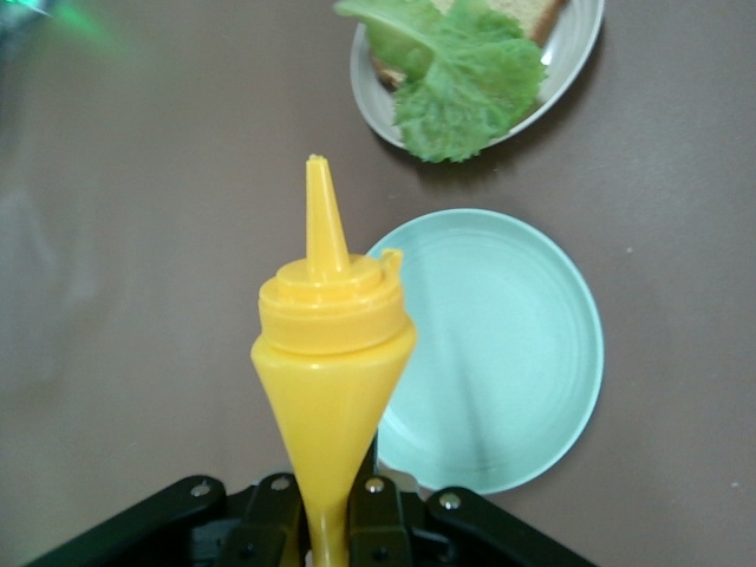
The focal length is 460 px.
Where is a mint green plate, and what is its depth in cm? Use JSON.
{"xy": [494, 398], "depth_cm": 32.3}
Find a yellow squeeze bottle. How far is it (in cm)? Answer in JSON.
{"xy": [332, 349], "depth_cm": 11.2}
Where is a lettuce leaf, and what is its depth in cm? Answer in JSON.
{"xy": [468, 62], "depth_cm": 32.3}
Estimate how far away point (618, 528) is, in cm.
28.2
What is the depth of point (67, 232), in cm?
63.0
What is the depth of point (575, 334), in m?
0.297
